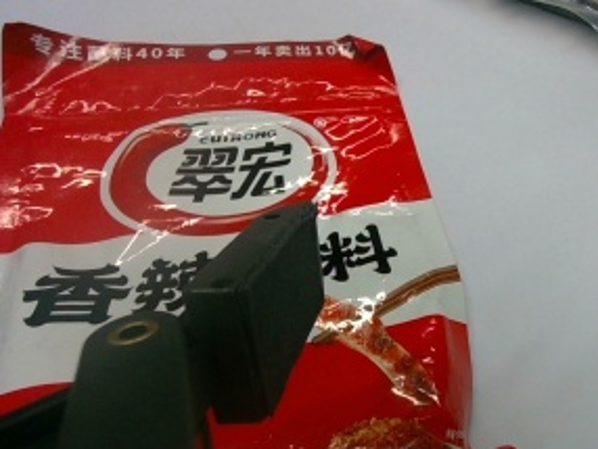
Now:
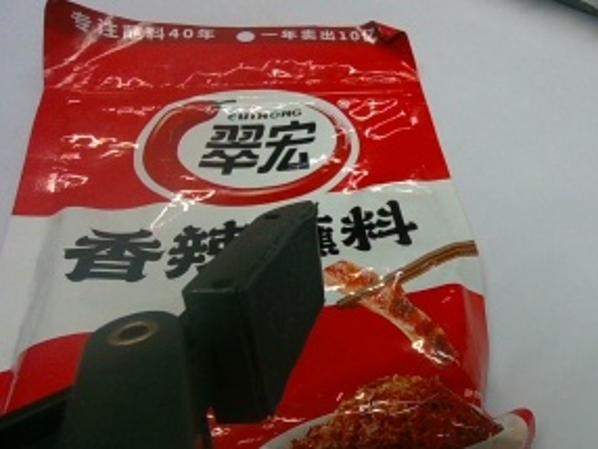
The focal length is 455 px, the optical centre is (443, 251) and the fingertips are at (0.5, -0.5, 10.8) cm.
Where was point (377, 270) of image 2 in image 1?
[355, 302]
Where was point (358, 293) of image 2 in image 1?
[335, 328]
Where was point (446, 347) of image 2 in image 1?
[426, 385]
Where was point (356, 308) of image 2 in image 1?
[333, 344]
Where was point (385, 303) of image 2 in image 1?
[363, 338]
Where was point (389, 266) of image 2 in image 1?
[368, 297]
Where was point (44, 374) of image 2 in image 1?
out of view
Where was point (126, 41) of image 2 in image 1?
[91, 63]
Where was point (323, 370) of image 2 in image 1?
[297, 416]
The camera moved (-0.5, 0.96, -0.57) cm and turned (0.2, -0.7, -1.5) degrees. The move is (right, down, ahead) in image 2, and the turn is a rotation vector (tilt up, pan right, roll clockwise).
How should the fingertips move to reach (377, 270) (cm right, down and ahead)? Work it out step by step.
In image 1: (355, 302)
Lens distortion: small
With the camera's turn undone = (355, 302) rotated by (-0.2, 0.7, 1.5) degrees = (359, 301)
Disparity in y = 301 - 270 = 31 px
Pixels from centre = 301 - 251 = 50 px
Depth = (focal length * move down - pixels from centre * move ahead) / disparity = (455 * 0.96 - 50 * (-0.57)) / 31 = (436.8 - (-28.5)) / 31 = 465.3 / 31 = 15.0 cm
Right of the camera = (x - centre x) * depth / focal length = (377 - 443) * 15.0 / 455 = -2.2 cm
Down from the camera = (y - centre y) * depth / focal length = (270 - 251) * 15.0 / 455 = 0.6 cm
Offset = (right, down, depth) - fingertips = (-2.2, 0.6, 15.0) - (0.5, -0.5, 10.8) = (-2.7, 1.1, 4.2) cm
Between the fingers? no
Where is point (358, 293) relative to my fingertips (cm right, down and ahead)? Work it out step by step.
In image 1: (335, 328)
Lens distortion: small
With the camera's turn undone = (335, 328) rotated by (-0.2, 0.7, 1.5) degrees = (339, 327)
Disparity in y = 327 - 293 = 34 px
Pixels from centre = 327 - 251 = 76 px
Depth = (focal length * move down - pixels from centre * move ahead) / disparity = (455 * 0.96 - 76 * (-0.57)) / 34 = (436.8 - (-43.32)) / 34 = 480.12 / 34 = 14.1 cm
Right of the camera = (x - centre x) * depth / focal length = (358 - 443) * 14.1 / 455 = -2.6 cm
Down from the camera = (y - centre y) * depth / focal length = (293 - 251) * 14.1 / 455 = 1.3 cm
Offset = (right, down, depth) - fingertips = (-2.6, 1.3, 14.1) - (0.5, -0.5, 10.8) = (-3.1, 1.8, 3.3) cm
Between the fingers? no
